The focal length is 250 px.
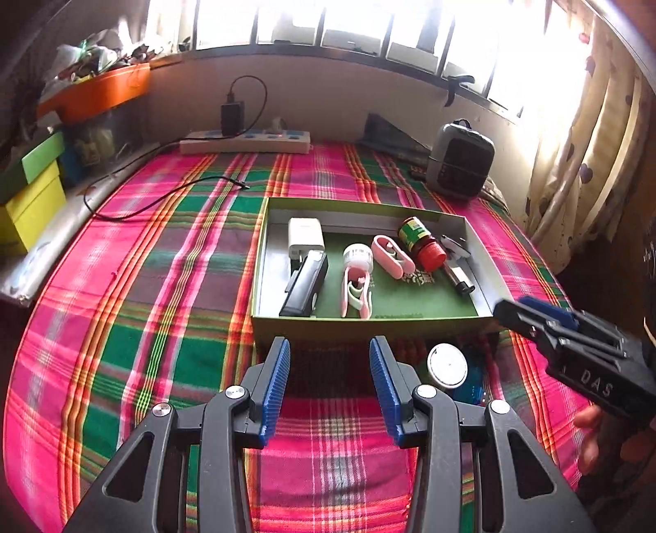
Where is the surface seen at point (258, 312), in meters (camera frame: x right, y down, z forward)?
(-0.051, 0.025, 0.182)

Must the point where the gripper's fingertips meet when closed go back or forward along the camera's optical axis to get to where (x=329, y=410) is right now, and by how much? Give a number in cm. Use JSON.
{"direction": "forward", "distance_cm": 2.2}

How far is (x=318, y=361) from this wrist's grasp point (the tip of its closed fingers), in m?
0.052

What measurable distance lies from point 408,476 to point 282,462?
8.4cm

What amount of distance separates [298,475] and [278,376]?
87 millimetres

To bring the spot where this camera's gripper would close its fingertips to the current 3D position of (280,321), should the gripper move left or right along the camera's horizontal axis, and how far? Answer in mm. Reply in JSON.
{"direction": "left", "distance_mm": 29}

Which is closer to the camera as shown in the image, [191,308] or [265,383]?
[265,383]

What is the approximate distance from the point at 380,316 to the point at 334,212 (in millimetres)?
124

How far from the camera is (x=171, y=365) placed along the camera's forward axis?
0.495 feet

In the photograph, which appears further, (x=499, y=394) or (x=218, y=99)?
(x=218, y=99)

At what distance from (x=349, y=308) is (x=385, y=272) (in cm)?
6.1

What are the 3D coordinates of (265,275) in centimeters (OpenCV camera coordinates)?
(-5.5, -0.2, 21.8)

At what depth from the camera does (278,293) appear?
20.7cm

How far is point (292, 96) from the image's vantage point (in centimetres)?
43.1

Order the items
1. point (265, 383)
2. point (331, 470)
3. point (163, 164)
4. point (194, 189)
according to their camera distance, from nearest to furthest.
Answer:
point (265, 383)
point (331, 470)
point (194, 189)
point (163, 164)

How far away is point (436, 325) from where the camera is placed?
180mm

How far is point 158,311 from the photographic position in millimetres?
177

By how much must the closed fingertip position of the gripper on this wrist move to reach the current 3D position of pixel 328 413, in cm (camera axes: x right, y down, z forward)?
(0.1, 5.5, 2.1)

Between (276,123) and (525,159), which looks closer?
(276,123)

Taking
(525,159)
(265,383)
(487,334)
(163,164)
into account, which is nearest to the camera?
(265,383)

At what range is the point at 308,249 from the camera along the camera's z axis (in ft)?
0.748

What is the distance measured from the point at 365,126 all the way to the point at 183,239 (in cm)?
45.6

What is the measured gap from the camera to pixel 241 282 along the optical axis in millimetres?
211

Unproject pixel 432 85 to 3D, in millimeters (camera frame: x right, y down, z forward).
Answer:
(236, -433, 407)

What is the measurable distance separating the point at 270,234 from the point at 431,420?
230 millimetres

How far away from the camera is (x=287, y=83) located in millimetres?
407

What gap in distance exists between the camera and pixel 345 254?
0.225m
